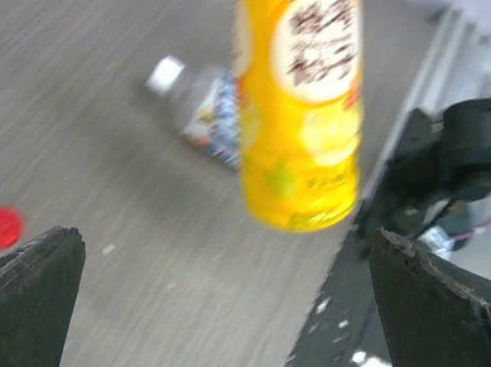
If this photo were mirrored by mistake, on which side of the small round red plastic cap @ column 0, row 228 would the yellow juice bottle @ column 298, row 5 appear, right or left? Left
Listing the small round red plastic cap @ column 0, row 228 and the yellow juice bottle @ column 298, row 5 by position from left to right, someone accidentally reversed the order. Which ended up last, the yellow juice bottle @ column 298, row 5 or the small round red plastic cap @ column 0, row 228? The small round red plastic cap
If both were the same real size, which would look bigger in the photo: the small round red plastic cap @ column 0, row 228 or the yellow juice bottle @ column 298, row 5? The yellow juice bottle
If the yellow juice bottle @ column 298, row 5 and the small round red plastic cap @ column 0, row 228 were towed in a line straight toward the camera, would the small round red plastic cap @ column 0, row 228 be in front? No
